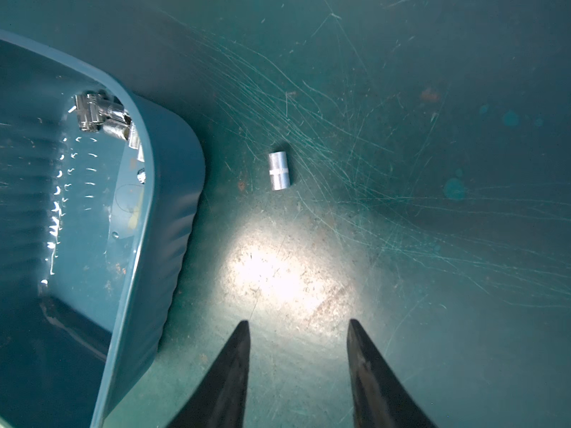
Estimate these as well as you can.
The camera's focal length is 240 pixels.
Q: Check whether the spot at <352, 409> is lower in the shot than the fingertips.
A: Yes
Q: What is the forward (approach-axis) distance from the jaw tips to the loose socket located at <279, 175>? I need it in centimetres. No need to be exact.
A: 9 centimetres
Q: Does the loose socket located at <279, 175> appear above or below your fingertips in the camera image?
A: Above
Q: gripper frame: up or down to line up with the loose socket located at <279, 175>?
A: Up
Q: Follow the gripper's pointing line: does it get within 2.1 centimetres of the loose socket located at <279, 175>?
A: No
